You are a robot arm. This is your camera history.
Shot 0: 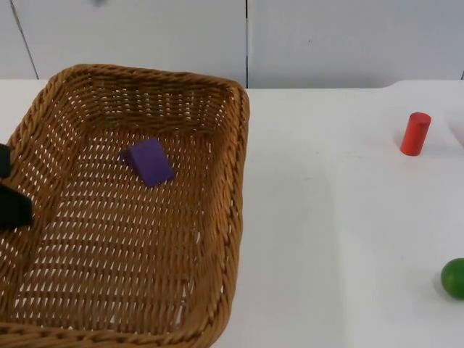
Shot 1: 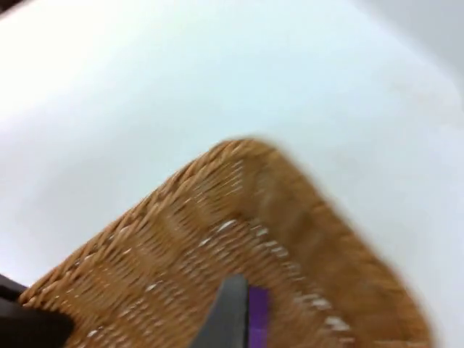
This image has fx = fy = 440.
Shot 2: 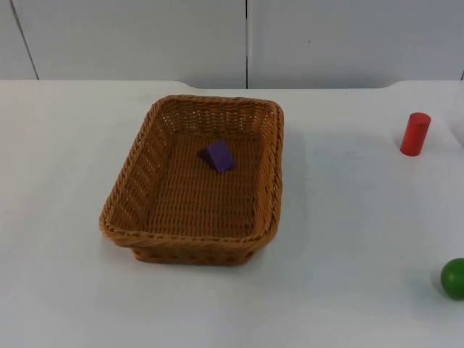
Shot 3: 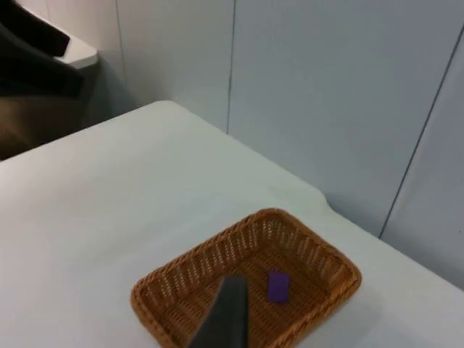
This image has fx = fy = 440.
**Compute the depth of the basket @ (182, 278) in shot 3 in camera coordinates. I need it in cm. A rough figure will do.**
64

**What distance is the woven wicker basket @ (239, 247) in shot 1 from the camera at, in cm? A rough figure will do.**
40

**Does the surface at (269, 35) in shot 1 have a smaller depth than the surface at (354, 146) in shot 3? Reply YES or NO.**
YES

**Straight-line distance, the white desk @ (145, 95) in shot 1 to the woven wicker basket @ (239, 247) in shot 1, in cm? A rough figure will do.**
24

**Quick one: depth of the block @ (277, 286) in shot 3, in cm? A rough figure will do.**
66

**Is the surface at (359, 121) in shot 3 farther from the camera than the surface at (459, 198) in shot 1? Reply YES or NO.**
YES

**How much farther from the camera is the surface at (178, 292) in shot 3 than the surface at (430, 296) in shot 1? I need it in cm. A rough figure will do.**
20

